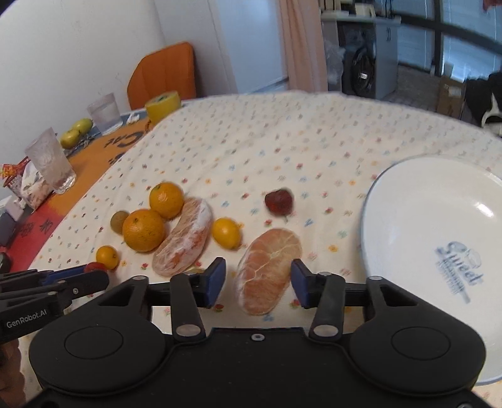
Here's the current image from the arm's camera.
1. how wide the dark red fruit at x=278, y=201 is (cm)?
2.6
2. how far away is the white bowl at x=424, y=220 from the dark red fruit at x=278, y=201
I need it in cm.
13.5
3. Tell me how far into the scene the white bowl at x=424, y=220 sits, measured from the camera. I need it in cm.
17.0
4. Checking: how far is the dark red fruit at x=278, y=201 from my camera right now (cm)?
20.7
